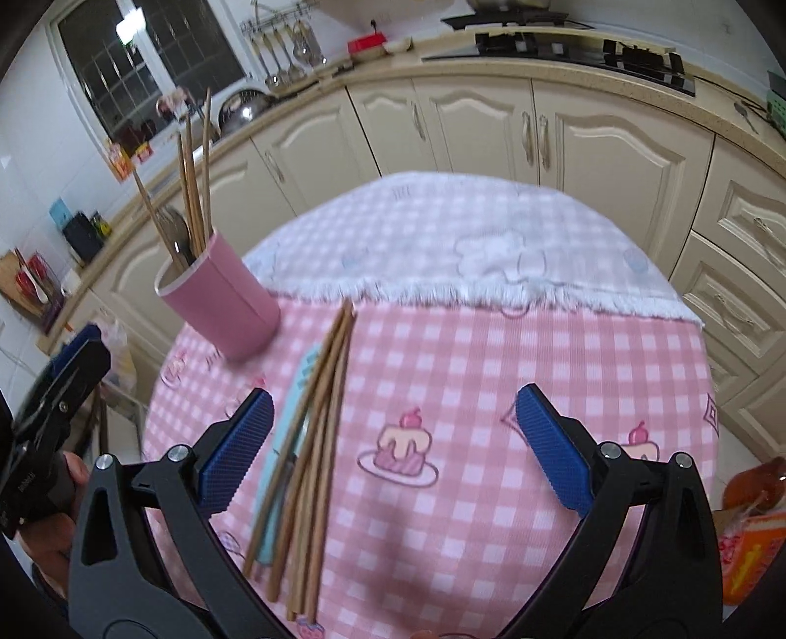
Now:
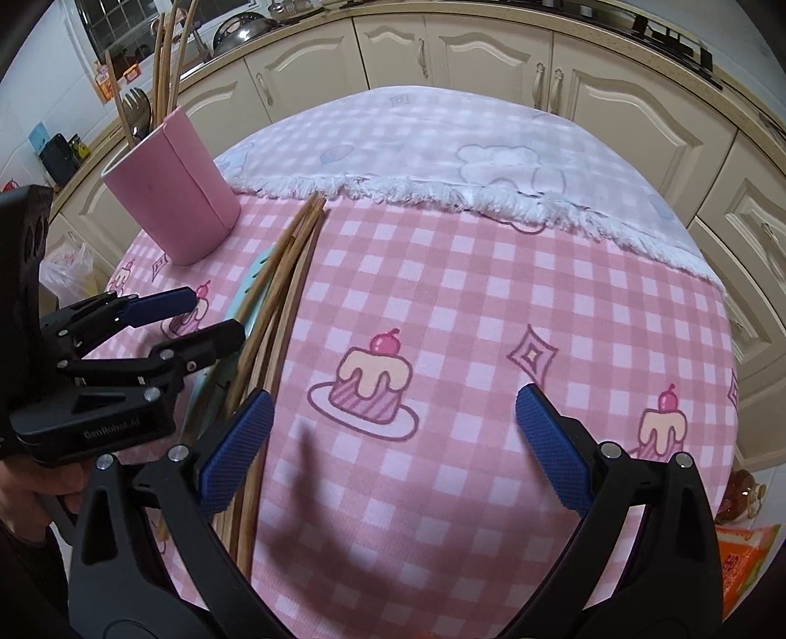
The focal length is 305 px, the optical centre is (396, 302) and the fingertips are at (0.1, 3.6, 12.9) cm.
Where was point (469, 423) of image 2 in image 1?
[475, 471]
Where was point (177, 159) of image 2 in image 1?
[225, 281]
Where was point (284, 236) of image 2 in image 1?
[326, 341]
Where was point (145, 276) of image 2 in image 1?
[201, 368]
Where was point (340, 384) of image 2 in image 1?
[380, 451]
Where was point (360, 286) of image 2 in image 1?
[388, 377]
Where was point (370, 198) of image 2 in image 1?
[388, 301]
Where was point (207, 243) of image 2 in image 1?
[256, 342]
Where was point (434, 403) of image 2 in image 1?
[449, 459]
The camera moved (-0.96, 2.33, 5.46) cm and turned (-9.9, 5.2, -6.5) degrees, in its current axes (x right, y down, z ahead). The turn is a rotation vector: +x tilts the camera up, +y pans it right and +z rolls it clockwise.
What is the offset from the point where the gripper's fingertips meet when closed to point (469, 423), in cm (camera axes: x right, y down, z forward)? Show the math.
Same point in image 1: (475, 471)
Lens distortion: too large to triangulate
Depth by eye: about 12.2 cm
Right of the camera: about 3.2 cm
Down from the camera: about 5.3 cm
From the fingertips = (right, down, depth) - fingertips = (3.2, 5.3, 12.2) - (0.1, 3.6, 12.9) = (3.1, 1.7, -0.7) cm
Between the fingers? maybe
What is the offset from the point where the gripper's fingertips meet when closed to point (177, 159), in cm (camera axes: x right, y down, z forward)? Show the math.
Same point in image 1: (225, 281)
Lens distortion: too large to triangulate
Depth by eye: about 14.9 cm
Right of the camera: about -14.8 cm
Down from the camera: about -9.7 cm
From the fingertips = (right, down, depth) - fingertips = (-14.8, -9.7, 14.9) - (0.1, 3.6, 12.9) = (-14.9, -13.3, 2.0) cm
Between the fingers? no
